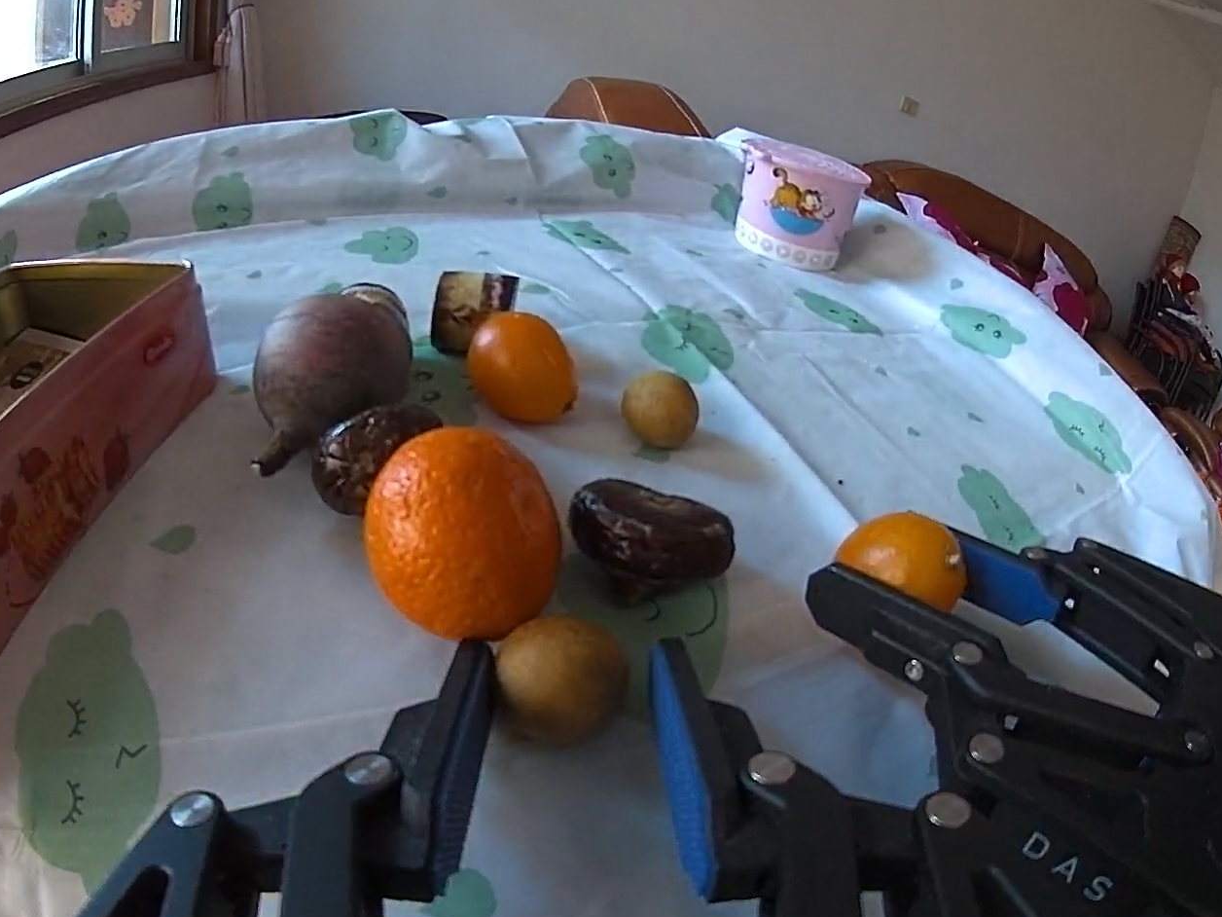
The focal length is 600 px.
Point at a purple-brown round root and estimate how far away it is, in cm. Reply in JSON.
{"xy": [330, 362], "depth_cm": 14.5}
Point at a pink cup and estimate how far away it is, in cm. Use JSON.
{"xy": [802, 201], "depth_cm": 36.1}
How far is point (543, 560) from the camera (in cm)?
12.4
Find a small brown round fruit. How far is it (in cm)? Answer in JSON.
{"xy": [563, 688], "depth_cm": 10.6}
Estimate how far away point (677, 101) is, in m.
1.256
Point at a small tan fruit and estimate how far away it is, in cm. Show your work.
Location: (661, 411)
Edges: (659, 370), (659, 450)
Size in pixels = 450 - 370 = 80 px
Physical size ≈ 2.7 cm
Distance from the camera = focal length * physical size / size in pixels = 600 * 2.7 / 80 = 20.2 cm
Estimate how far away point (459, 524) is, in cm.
11.1
